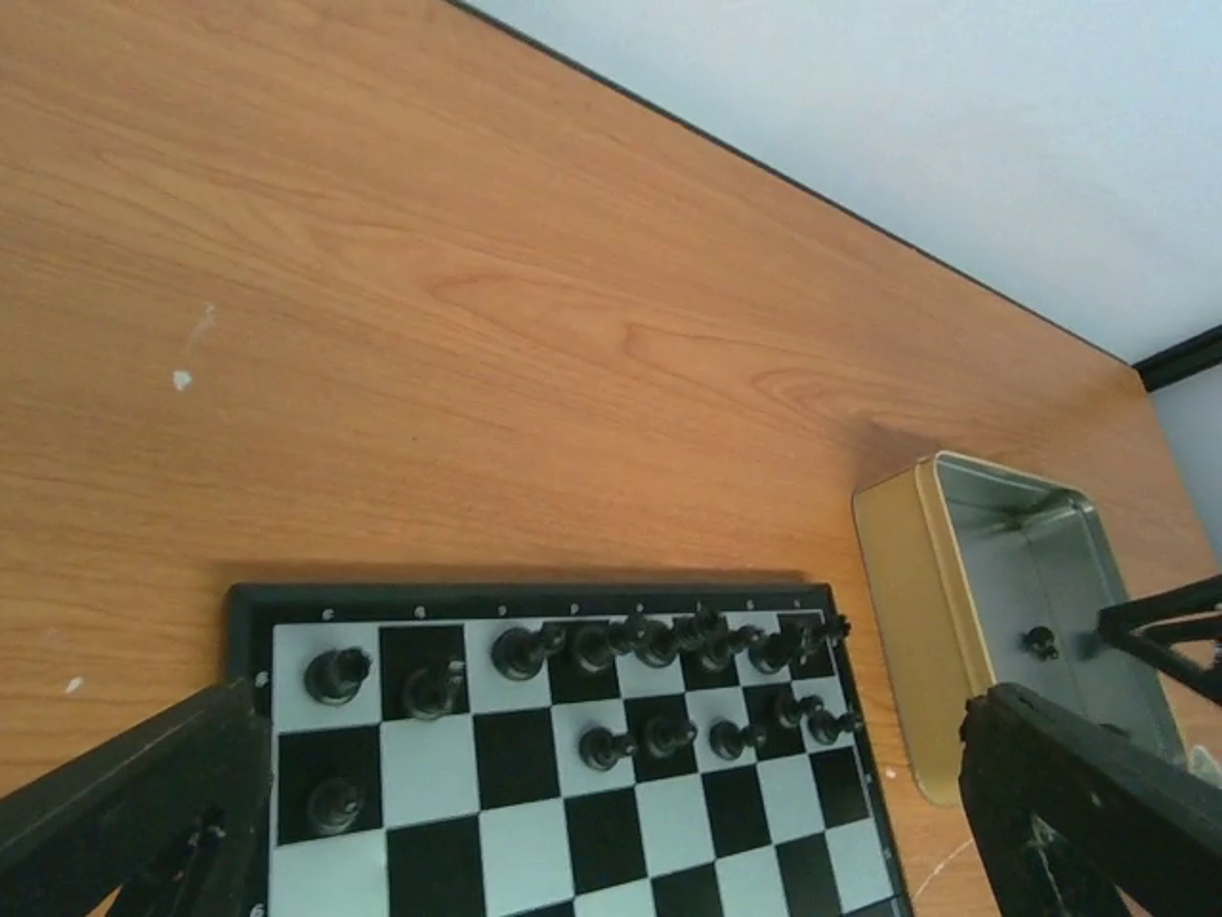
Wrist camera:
The real-world distance between the black pawn located at (x=337, y=673) and the board located at (x=485, y=816) is approximately 7.1 cm.
The camera sees the board located at (x=485, y=816) at a depth of 24.7 cm.
The physical width of the black pawn located at (x=337, y=673) comes out to 1.6 cm.
